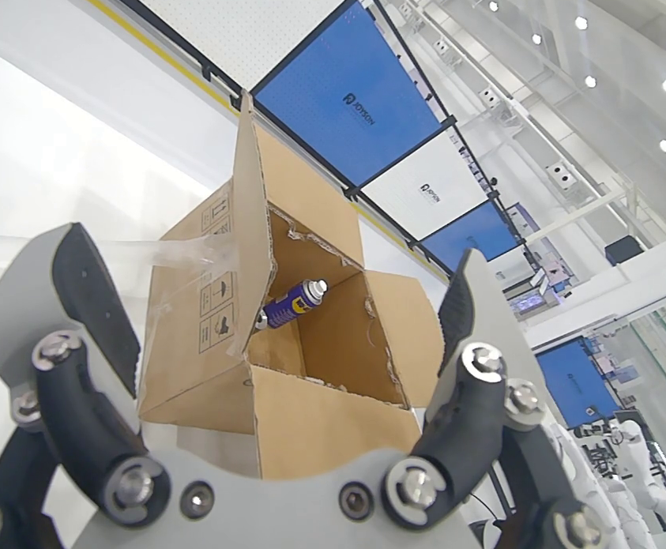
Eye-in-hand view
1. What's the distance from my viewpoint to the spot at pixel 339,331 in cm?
Approximately 64.6 cm
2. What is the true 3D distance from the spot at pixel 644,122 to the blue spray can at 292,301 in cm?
Approximately 679.2 cm
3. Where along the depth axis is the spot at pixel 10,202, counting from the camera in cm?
Approximately 35.0 cm
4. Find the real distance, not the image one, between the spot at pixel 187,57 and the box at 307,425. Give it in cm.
Approximately 267.2 cm
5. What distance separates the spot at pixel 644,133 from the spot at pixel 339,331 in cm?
Approximately 677.5 cm
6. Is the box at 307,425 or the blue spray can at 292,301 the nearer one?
The box
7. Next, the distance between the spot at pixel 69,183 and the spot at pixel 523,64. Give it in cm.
Approximately 749.2 cm
